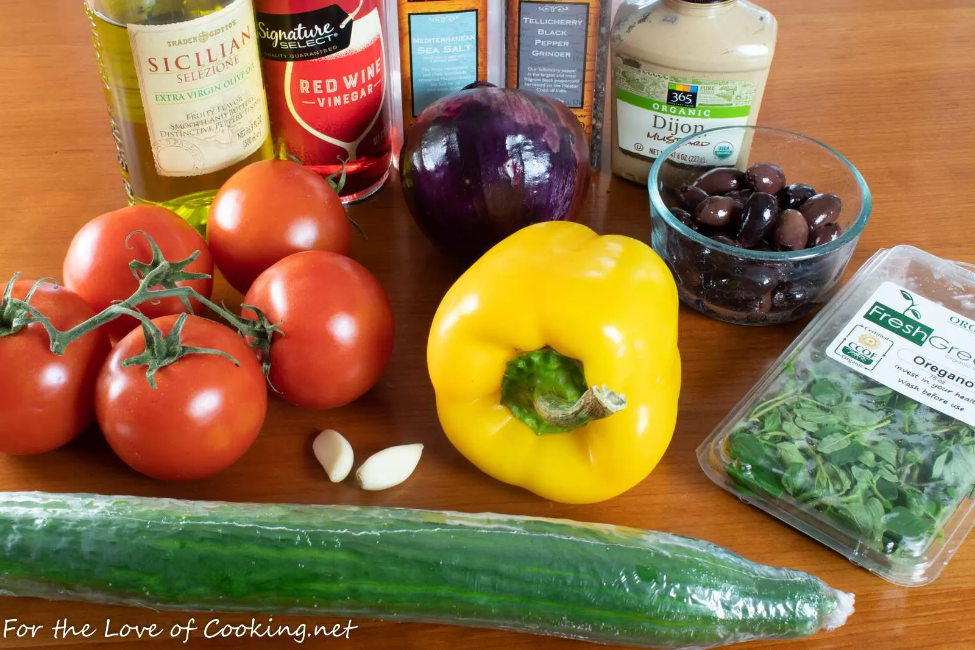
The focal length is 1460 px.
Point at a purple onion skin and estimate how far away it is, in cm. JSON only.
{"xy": [492, 167], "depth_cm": 60.4}
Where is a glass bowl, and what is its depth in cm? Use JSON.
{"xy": [751, 269], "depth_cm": 59.9}
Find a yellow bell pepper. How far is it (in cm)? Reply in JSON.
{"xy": [560, 362], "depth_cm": 54.2}
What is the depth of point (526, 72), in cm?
67.2
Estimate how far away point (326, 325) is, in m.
0.553
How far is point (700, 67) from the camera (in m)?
0.636
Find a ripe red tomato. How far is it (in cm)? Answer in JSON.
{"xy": [183, 404], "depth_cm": 52.6}
